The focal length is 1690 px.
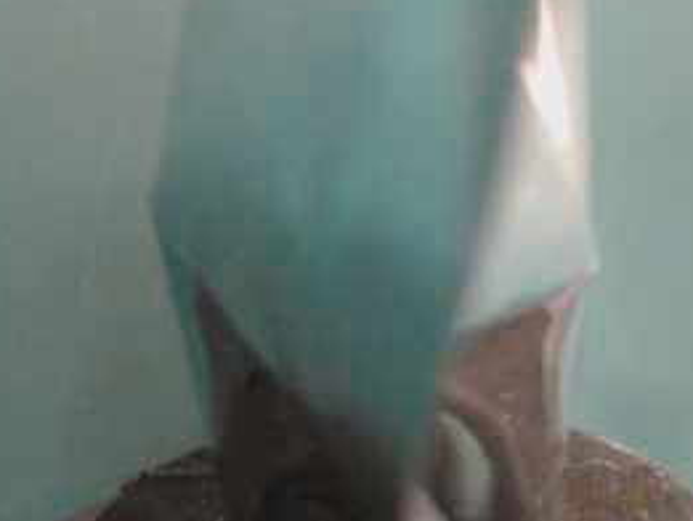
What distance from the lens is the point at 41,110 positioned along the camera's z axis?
16.5 cm

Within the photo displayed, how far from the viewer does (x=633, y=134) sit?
170 millimetres

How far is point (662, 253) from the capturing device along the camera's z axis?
16.5cm

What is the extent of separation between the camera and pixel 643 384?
0.529 ft

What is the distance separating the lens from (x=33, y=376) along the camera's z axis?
0.155 metres

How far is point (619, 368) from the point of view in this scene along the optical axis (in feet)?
0.530
